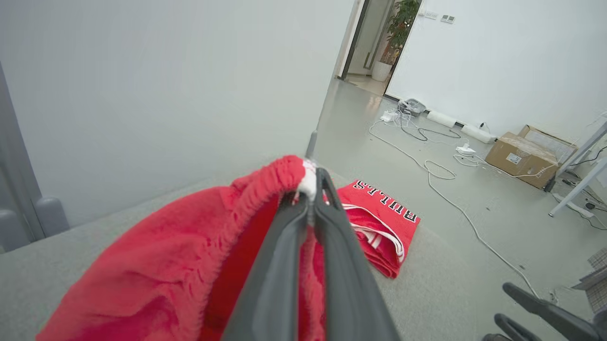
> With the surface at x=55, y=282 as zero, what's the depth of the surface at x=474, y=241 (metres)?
0.92 metres
